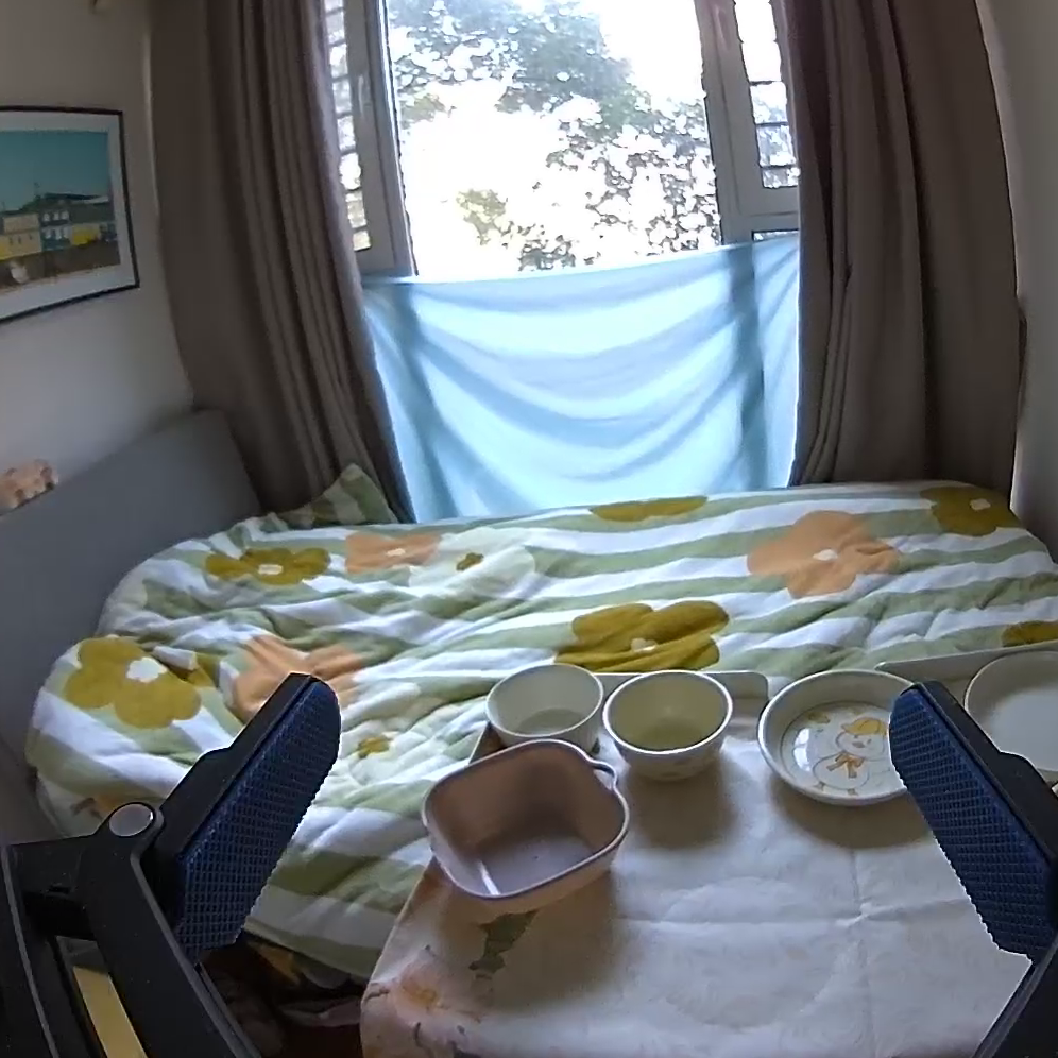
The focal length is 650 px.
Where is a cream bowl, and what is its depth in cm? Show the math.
Location: (667, 722)
Edge pixels: (603, 724), (727, 724)
Apparent span = 727 - 603 = 124 px
Actual span ≈ 10.9 cm
Depth = focal length × actual span / apparent span = 650 × 10.9 / 124 = 57.1 cm
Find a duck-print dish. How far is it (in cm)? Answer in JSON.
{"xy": [837, 735], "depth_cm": 55.0}
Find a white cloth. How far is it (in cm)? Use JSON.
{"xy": [726, 919], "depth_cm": 39.3}
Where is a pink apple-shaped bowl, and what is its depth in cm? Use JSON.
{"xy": [526, 829], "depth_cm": 50.0}
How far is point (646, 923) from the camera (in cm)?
40.0
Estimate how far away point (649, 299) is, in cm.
159.3
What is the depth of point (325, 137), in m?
1.31
